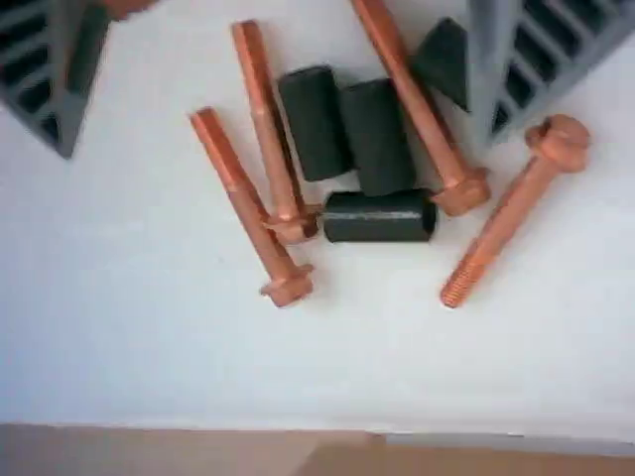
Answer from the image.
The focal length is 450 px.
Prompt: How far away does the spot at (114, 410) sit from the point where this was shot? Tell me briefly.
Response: Maybe 23 cm.

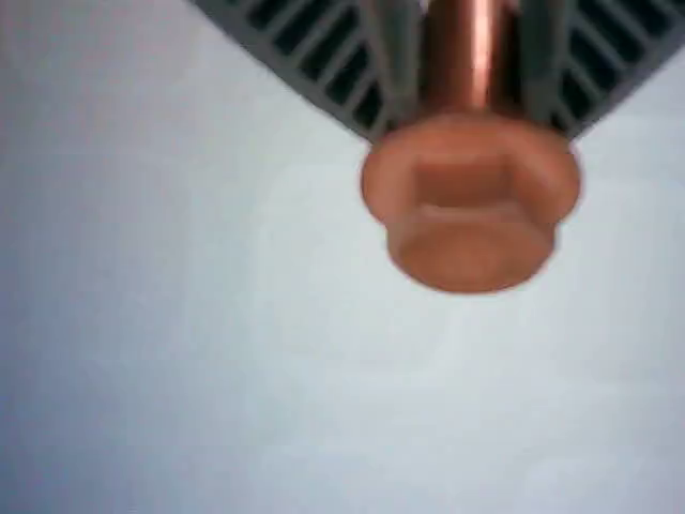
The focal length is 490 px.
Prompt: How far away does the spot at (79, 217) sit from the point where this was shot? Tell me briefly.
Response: Maybe 26 cm.

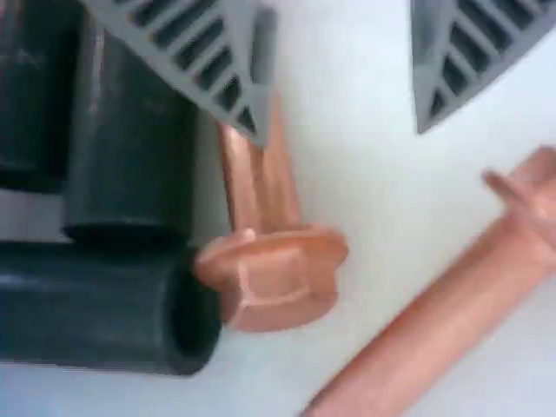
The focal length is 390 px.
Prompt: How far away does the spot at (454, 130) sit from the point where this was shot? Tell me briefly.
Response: Maybe 13 cm.

